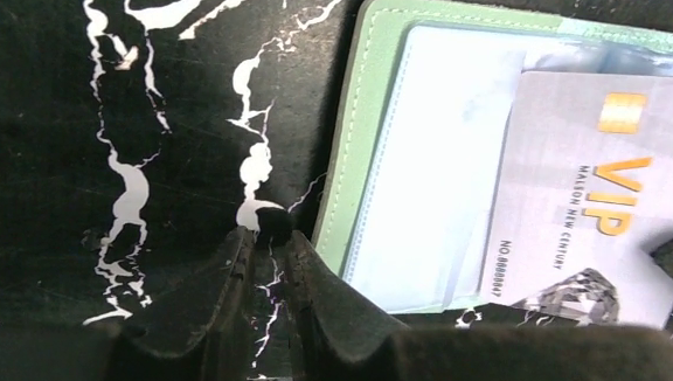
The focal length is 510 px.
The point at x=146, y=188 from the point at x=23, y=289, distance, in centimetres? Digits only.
5

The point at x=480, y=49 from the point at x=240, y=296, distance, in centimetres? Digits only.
9

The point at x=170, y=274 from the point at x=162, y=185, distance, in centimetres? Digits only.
3

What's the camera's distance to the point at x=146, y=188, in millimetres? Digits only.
128

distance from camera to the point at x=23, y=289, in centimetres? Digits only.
13

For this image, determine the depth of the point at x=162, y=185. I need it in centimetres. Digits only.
13

